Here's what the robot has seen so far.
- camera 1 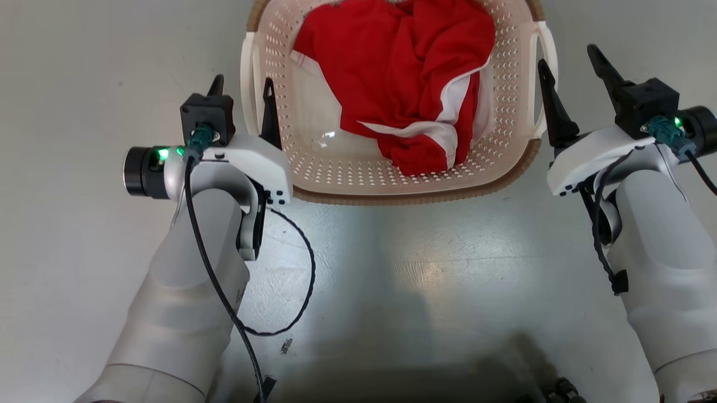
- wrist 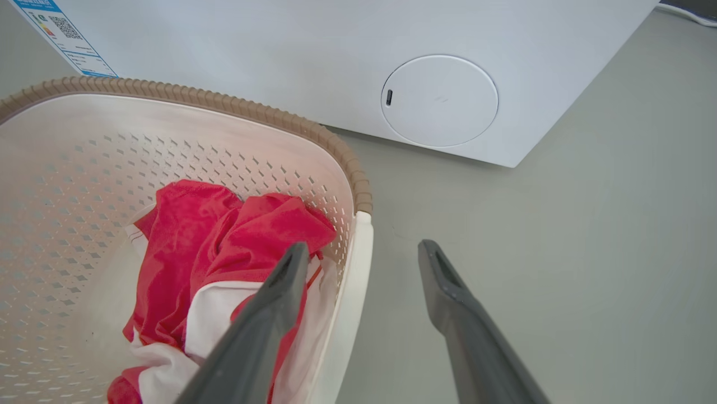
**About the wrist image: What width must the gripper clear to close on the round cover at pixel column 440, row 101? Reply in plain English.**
9.8 centimeters, roughly.

